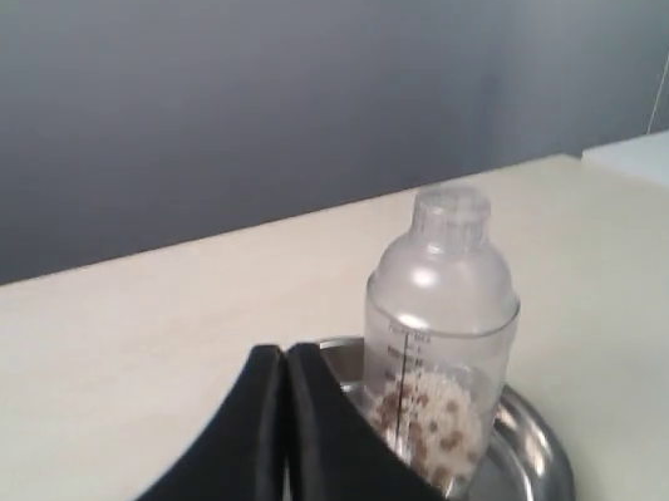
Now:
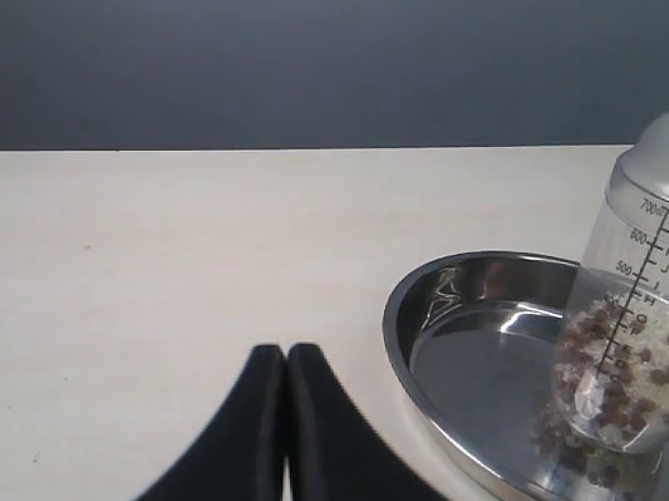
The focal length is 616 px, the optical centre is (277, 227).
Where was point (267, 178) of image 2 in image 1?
[84, 306]
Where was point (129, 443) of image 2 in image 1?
out of view
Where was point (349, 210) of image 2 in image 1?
[170, 323]
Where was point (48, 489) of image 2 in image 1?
out of view
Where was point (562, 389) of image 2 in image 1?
hidden
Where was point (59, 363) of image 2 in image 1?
out of view
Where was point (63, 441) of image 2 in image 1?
out of view
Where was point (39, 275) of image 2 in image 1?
out of view
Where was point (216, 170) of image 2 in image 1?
[27, 308]
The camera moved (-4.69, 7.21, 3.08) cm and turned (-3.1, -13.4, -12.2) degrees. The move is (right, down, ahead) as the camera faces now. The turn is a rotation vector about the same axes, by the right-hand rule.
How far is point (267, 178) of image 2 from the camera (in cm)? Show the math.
Match in image 1: (84, 306)
Lens distortion: small
With the camera's turn undone = (84, 306) rotated by (3.1, 13.4, 12.2) degrees = (225, 244)
Shift in y = 244 − 178 = 66 px
Pixels from centre = 244 − 227 = 17 px
Depth = (focal length × move down − pixels from centre × move ahead) / shift = (616 × 7.21 − 17 × 3.08) / 66 = (4441.36 − 52.36) / 66 = 4389 / 66 = 66.5 cm
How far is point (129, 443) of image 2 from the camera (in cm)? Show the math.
Match in image 1: out of view, so can't triangulate
Depth by eye ≈ 34.7 cm
